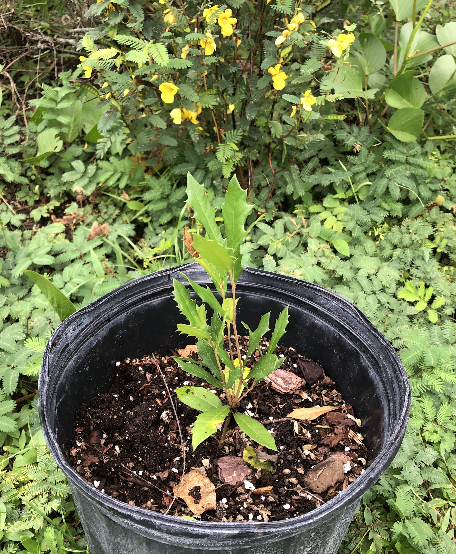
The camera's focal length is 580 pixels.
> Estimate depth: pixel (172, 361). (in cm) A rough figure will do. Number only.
63
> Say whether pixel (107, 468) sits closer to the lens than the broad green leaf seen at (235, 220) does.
No.
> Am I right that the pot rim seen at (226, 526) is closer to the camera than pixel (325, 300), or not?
Yes.
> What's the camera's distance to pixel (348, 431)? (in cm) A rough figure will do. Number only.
55
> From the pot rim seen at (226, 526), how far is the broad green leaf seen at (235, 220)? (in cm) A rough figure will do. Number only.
22
